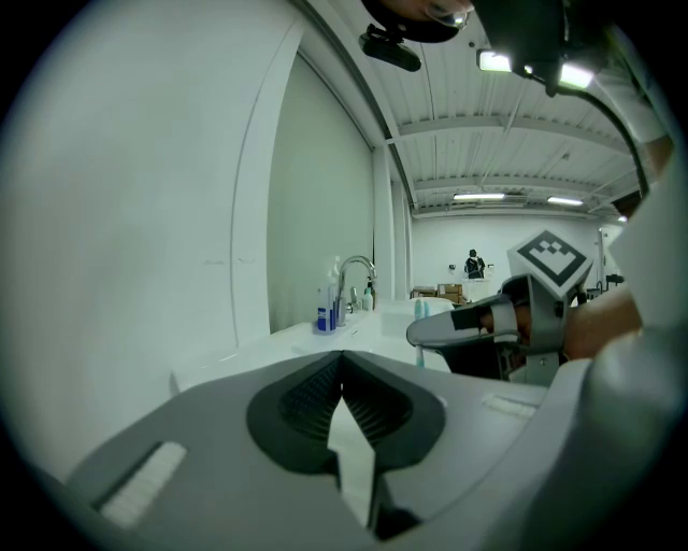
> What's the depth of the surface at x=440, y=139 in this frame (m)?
Around 1.879 m.
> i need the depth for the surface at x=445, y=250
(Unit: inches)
Around 158.7 in.
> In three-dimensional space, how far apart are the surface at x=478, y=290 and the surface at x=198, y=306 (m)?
Around 2.172 m.
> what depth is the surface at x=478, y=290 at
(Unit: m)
Around 1.498 m.
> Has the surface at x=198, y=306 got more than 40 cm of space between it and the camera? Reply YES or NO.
NO.
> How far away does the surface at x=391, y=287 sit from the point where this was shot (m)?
Around 1.966 m.
